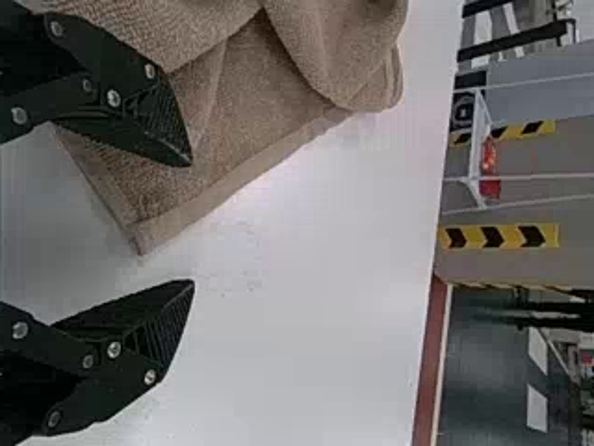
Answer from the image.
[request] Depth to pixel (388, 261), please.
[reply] about 0.415 m
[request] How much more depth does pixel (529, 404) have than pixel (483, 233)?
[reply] about 3.201 m
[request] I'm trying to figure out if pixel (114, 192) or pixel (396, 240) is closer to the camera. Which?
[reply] pixel (114, 192)
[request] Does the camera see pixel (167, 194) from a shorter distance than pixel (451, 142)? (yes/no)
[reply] yes
